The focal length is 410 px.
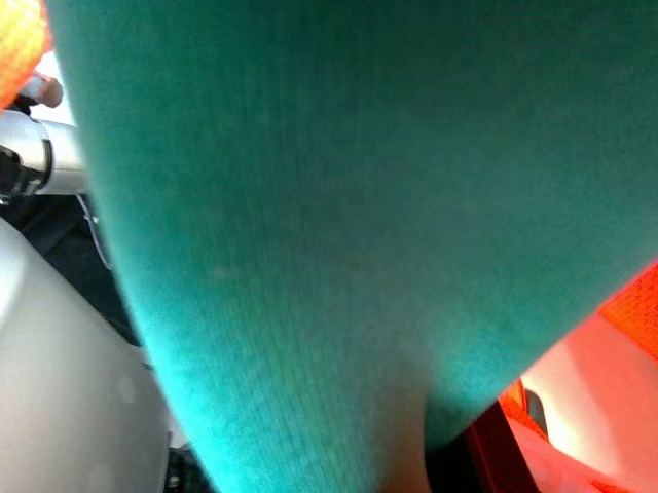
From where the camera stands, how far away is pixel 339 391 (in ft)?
0.182

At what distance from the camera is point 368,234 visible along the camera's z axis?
0.055 m

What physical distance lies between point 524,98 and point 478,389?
45mm

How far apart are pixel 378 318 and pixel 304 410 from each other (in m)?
0.016

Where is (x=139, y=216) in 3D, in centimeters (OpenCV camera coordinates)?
(-2.6, -0.4, 5.6)

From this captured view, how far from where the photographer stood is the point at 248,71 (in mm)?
52

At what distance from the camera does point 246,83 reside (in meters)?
0.052

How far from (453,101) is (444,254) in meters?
0.021

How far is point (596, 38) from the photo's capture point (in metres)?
0.056

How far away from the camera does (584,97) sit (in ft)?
0.189

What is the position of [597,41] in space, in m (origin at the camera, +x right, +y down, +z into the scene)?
(0.039, -0.029, 0.056)

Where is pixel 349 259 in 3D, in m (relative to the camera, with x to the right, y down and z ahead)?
(0.003, 0.002, 0.055)

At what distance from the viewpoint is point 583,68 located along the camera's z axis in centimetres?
5.7

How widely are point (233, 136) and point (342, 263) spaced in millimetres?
22

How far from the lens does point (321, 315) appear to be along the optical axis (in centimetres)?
5.4

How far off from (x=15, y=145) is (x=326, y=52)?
0.362 m

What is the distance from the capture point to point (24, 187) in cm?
31.7
